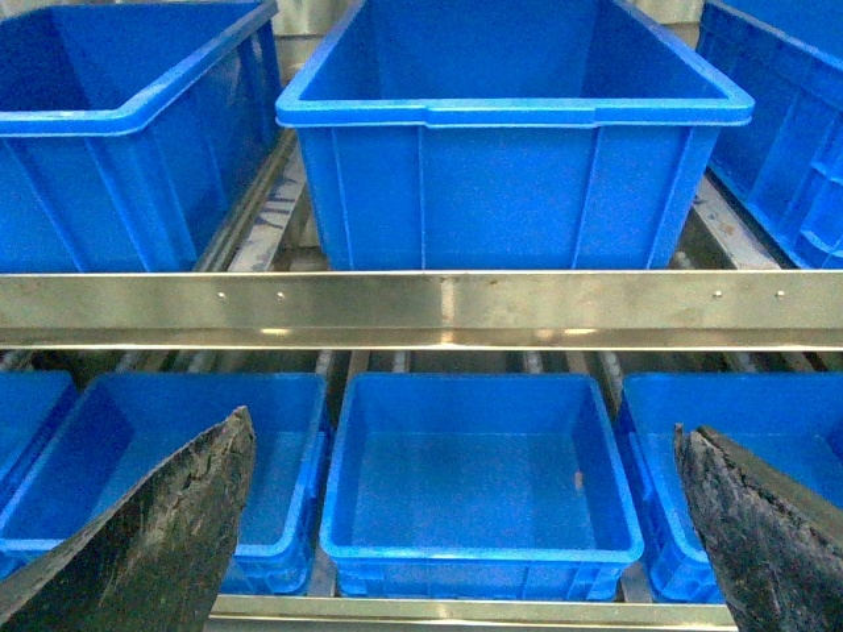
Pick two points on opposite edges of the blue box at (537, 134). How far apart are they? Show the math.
Actual span ≈ 32.4 cm
Edges: (299, 134), (717, 134)
Span in the image = 717 - 299 = 418 px
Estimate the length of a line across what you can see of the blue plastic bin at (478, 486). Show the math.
Actual span ≈ 42.8 cm
Edges: (329, 485), (628, 488)
Span in the image = √((628 - 329)² + (488 - 485)²) = 299 px
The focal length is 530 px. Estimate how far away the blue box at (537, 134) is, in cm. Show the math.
Depth = focal length · actual span / span in the image = 530 · 32.4 / 418 = 41.1 cm
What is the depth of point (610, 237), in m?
0.46
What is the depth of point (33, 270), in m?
0.49
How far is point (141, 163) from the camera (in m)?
0.43
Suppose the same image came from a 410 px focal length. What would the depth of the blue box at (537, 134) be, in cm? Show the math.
Depth = focal length · actual span / span in the image = 410 · 32.4 / 418 = 31.8 cm
